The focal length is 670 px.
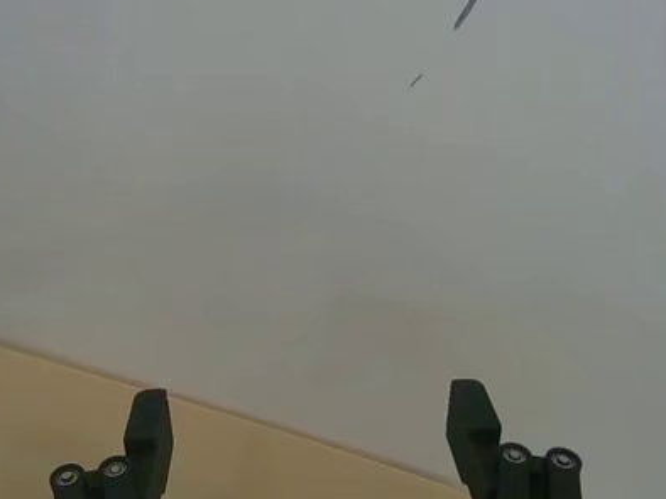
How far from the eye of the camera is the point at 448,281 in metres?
0.304

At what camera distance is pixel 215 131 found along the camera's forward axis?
0.926ft

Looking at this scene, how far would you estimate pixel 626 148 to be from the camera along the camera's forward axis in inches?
10.31

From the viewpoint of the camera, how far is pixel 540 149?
0.878 feet

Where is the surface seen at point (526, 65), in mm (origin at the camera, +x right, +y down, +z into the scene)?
(71, -68, 252)

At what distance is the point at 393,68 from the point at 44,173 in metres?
0.167

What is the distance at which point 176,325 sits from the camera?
34.0 centimetres

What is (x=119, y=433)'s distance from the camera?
0.361m

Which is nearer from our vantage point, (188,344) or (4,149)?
(4,149)

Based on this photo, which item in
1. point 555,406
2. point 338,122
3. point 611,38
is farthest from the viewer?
point 555,406

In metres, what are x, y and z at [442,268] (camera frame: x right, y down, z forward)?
(0.048, 0.008, 0.301)

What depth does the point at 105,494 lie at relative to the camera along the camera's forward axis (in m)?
0.138

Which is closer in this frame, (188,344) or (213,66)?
(213,66)

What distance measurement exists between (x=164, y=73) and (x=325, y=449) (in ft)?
0.680

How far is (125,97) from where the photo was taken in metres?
0.279

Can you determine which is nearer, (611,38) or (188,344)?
(611,38)

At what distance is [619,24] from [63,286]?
0.912ft

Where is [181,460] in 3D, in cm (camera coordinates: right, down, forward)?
(-8.6, 12.0, 37.1)

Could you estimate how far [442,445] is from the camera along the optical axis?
35.5cm

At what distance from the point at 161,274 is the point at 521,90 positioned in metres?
0.185

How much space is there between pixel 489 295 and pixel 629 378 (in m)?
0.077

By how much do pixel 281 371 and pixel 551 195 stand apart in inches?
6.25

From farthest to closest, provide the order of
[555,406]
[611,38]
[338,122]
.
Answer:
1. [555,406]
2. [338,122]
3. [611,38]
